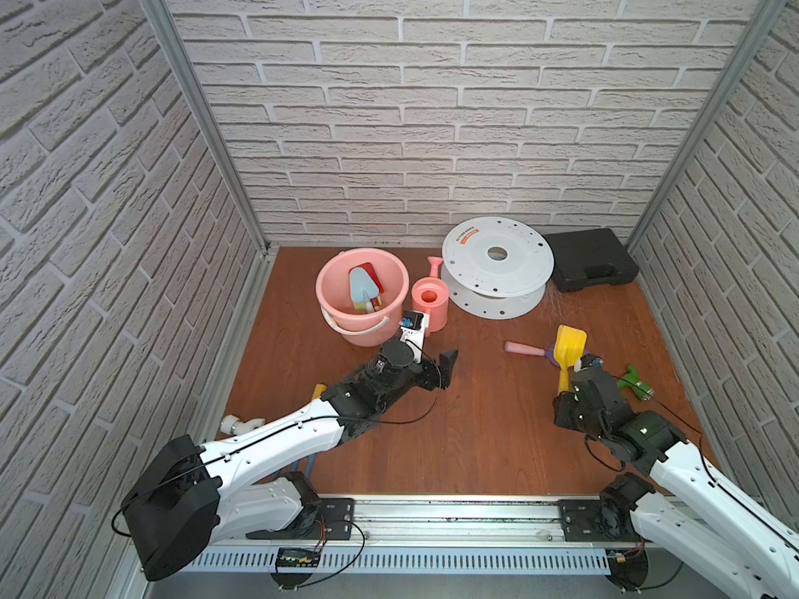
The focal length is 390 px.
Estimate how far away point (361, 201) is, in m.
1.13
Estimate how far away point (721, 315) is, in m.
0.88
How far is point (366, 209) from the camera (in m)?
1.17
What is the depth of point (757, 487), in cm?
79.4
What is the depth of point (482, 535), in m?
0.74
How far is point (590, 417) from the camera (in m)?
0.67
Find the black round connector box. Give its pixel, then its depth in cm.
(632, 564), 74.0 cm
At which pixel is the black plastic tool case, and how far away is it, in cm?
(586, 257), 111.0 cm
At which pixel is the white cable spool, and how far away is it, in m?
(493, 268), 1.042 m
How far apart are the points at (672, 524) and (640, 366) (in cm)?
44.1
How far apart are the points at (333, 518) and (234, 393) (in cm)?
38.2
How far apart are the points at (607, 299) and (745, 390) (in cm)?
37.5
